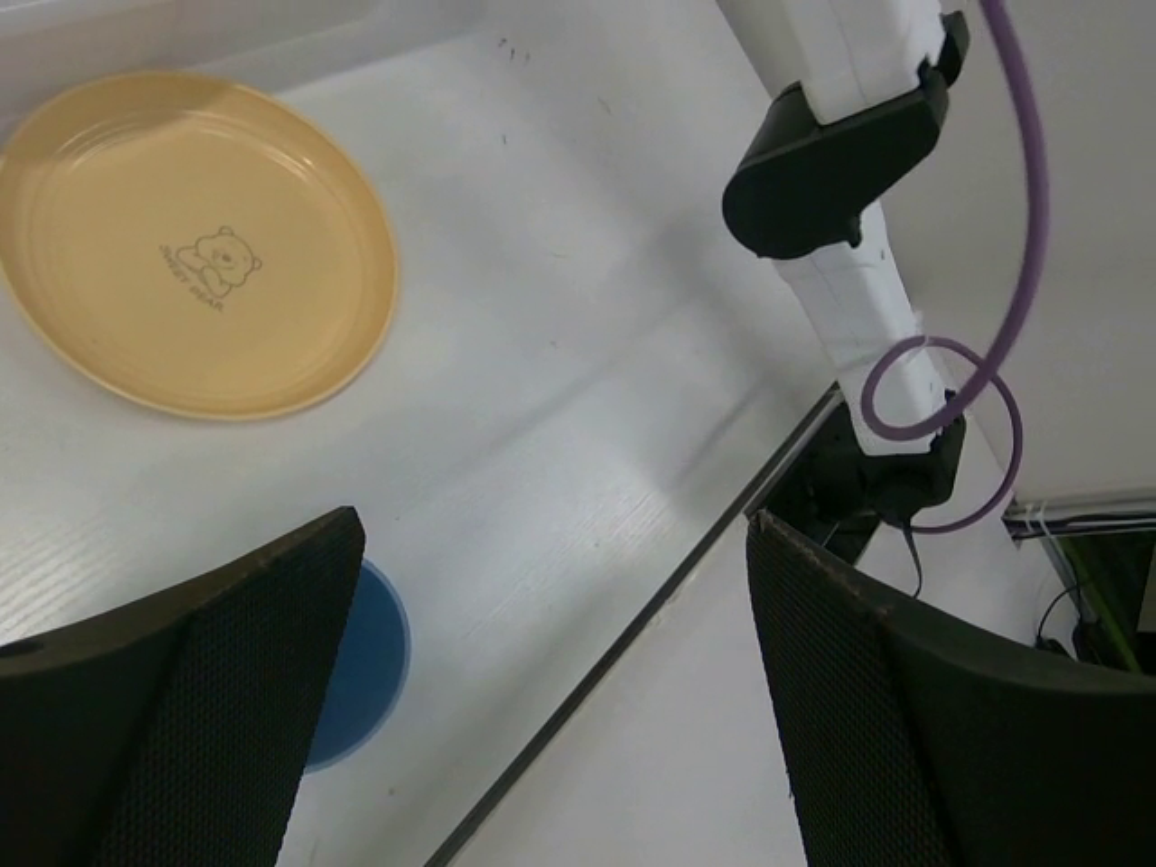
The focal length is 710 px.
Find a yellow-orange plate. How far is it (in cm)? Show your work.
Position in the image: (190, 244)
Edges: (198, 76), (198, 416)
Span in pixels = 416 - 76 = 340 px
True span ≈ 19.5 cm
Depth = focal length × true span / span in pixels = 710 × 19.5 / 340 = 40.7 cm
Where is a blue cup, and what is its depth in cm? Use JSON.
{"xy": [374, 654], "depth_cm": 30.1}
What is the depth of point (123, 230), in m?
0.373
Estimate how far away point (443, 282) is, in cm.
47.8
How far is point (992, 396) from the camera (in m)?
0.803
